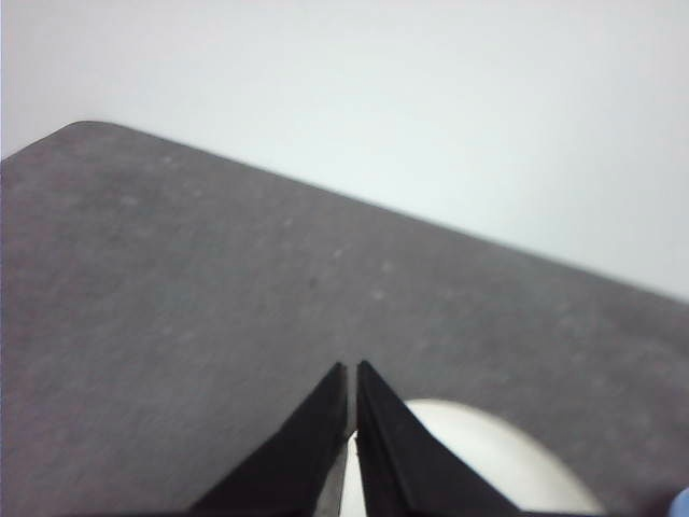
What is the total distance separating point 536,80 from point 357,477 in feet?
1.97

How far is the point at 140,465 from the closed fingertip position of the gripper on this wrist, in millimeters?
222

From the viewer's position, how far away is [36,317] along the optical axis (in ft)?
1.16

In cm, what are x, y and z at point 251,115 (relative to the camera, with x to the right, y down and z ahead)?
(-14.5, -20.5, 70.0)

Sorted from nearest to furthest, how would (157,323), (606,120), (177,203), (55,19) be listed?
(157,323)
(177,203)
(55,19)
(606,120)

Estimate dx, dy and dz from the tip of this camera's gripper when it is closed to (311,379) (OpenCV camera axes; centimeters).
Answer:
(-3.4, 6.8, 27.0)

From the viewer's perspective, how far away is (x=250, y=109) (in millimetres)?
696

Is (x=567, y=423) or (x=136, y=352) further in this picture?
(x=567, y=423)

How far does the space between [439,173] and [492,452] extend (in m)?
0.48

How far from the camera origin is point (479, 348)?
0.52m

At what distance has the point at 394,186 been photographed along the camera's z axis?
76.8cm

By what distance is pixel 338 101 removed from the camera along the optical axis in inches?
27.46

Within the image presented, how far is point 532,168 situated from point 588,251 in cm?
19.6

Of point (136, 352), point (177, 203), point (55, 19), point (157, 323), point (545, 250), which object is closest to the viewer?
point (136, 352)

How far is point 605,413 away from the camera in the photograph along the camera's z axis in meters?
0.50

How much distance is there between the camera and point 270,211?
634 mm

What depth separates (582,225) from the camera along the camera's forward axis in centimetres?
81.9

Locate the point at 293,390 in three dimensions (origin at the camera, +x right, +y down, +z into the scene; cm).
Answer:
(-4.6, 10.1, 37.7)

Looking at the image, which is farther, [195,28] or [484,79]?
[484,79]

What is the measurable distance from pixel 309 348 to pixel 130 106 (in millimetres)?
474

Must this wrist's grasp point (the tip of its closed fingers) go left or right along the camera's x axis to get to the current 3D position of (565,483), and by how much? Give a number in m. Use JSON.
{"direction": "right", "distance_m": 0.161}

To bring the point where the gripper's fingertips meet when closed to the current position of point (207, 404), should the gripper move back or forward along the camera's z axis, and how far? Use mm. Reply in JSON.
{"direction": "forward", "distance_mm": 215}

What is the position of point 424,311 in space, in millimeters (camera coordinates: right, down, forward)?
(81, 59, 546)

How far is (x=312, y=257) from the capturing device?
1.856 ft

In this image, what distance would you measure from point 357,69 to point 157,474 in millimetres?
564
